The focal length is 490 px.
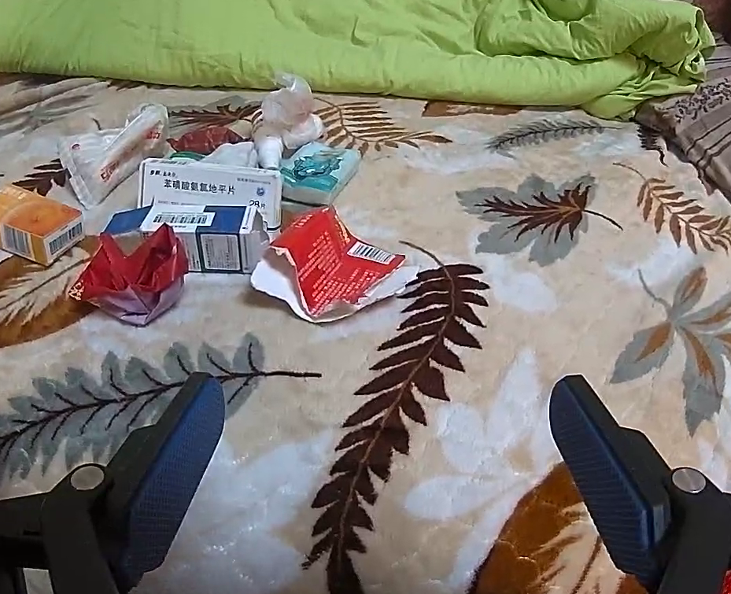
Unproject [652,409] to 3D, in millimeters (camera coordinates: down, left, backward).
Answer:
(71, -168, -245)

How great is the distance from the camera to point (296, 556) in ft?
0.633

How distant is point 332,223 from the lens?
0.323m

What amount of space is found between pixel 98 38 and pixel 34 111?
0.459 ft

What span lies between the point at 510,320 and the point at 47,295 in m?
0.310

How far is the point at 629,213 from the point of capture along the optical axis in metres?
0.407

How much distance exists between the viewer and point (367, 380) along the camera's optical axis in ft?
0.846

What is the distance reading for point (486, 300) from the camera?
313mm

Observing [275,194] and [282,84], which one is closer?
[275,194]

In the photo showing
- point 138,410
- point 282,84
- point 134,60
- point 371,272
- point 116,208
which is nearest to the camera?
point 138,410

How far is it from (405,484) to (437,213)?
23.8cm

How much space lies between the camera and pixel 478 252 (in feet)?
1.165

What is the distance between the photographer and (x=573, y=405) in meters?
0.101

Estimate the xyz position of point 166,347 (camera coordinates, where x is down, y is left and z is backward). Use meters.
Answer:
(0.031, 0.115, -0.262)

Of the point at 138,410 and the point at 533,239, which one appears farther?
the point at 533,239

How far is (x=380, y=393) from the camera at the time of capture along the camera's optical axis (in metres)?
0.252

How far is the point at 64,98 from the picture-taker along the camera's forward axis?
53.3 cm

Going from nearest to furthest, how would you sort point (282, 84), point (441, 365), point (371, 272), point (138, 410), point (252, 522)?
1. point (252, 522)
2. point (138, 410)
3. point (441, 365)
4. point (371, 272)
5. point (282, 84)

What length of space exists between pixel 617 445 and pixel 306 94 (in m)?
0.386

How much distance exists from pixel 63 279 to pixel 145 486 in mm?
283

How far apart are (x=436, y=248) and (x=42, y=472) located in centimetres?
30.0

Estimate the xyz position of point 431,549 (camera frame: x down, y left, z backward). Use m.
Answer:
(0.116, -0.028, -0.198)

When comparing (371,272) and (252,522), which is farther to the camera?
(371,272)
